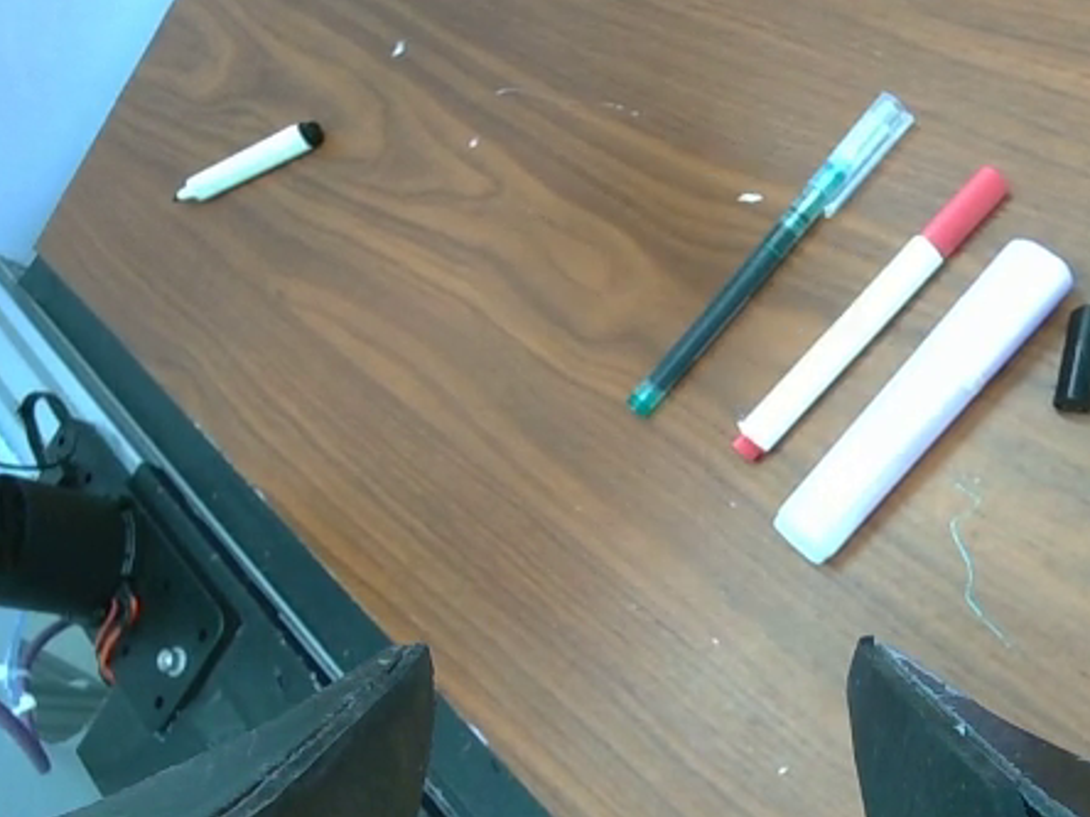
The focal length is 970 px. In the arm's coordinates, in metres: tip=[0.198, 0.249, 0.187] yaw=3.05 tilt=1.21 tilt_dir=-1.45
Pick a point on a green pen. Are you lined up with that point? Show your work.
Green pen: pixel (772, 251)
Spot straight below the gripper: (916, 741)
Gap right in the image ≈ -0.035 m
Gap up in the image ≈ 0.174 m
Image right, in the arm's axes = (cos(yaw), sin(yaw)) = (cos(3.05), sin(3.05)) = (-0.996, 0.091)
Image up, in the arm's axes = (-sin(yaw), cos(yaw)) = (-0.091, -0.996)
Move = gap right × image right + gap up × image up = -0.035 × (-0.996, 0.091) + 0.174 × (-0.091, -0.996) = (0.019, -0.176) m
New position = tip + move = (0.198, 0.249) + (0.019, -0.176) = (0.217, 0.073) m
Distance to move = √(0.019² + (-0.176)²) = 0.177 m
Lined up (within 0.02 m)? 0.177 ≥ 0.02, so no
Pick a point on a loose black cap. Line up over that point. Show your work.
Loose black cap: pixel (1088, 356)
Spot straight below the gripper: (916, 741)
Gap right in the image ≈ 0.062 m
Gap up in the image ≈ 0.109 m
Image right, in the arm's axes = (cos(yaw), sin(yaw)) = (cos(3.05), sin(3.05)) = (-0.996, 0.091)
Image up, in the arm's axes = (-sin(yaw), cos(yaw)) = (-0.091, -0.996)
Move = gap right × image right + gap up × image up = 0.062 × (-0.996, 0.091) + 0.109 × (-0.091, -0.996) = (-0.072, -0.103) m
New position = tip + move = (0.198, 0.249) + (-0.072, -0.103) = (0.126, 0.146) m
Distance to move = √((-0.072)² + (-0.103)²) = 0.126 m
Lined up already (within 0.02 m)? 0.126 ≥ 0.02, so no
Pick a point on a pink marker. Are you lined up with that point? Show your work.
Pink marker: pixel (867, 317)
Spot straight below the gripper: (916, 741)
Gap right in the image ≈ -0.002 m
Gap up in the image ≈ 0.138 m
Image right, in the arm's axes = (cos(yaw), sin(yaw)) = (cos(3.05), sin(3.05)) = (-0.996, 0.091)
Image up, in the arm's axes = (-sin(yaw), cos(yaw)) = (-0.091, -0.996)
Move = gap right × image right + gap up × image up = -0.002 × (-0.996, 0.091) + 0.138 × (-0.091, -0.996) = (-0.011, -0.138) m
New position = tip + move = (0.198, 0.249) + (-0.011, -0.138) = (0.187, 0.111) m
Distance to move = √((-0.011)² + (-0.138)²) = 0.138 m
Lined up (within 0.02 m)? 0.138 ≥ 0.02, so no
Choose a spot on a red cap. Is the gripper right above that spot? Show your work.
Red cap: pixel (968, 209)
Spot straight below the gripper: (916, 741)
Gap right in the image ≈ 0.034 m
Gap up in the image ≈ 0.167 m
Image right, in the arm's axes = (cos(yaw), sin(yaw)) = (cos(3.05), sin(3.05)) = (-0.996, 0.091)
Image up, in the arm's axes = (-sin(yaw), cos(yaw)) = (-0.091, -0.996)
Move = gap right × image right + gap up × image up = 0.034 × (-0.996, 0.091) + 0.167 × (-0.091, -0.996) = (-0.049, -0.163) m
New position = tip + move = (0.198, 0.249) + (-0.049, -0.163) = (0.149, 0.086) m
Distance to move = √((-0.049)² + (-0.163)²) = 0.170 m
Lined up (within 0.02 m)? 0.170 ≥ 0.02, so no
